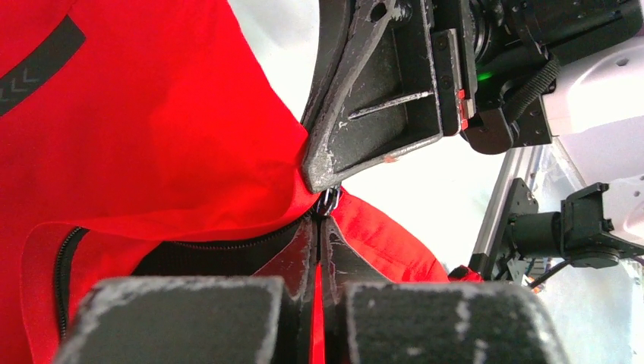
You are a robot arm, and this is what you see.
Which way should the end effector shift to line up with the zipper at 74,236, left or right?

left

